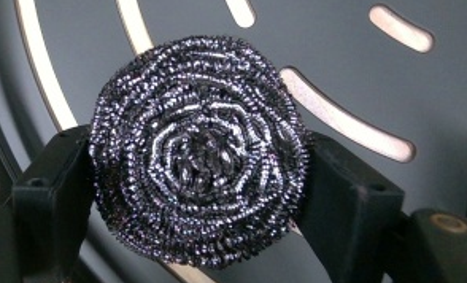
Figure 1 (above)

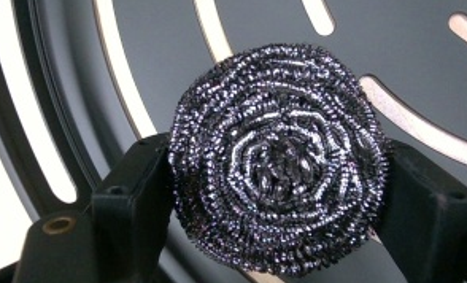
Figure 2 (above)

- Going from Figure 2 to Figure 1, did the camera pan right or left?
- right
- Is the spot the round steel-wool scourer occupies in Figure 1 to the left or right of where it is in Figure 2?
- left
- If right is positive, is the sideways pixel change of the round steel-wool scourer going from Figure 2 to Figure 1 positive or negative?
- negative
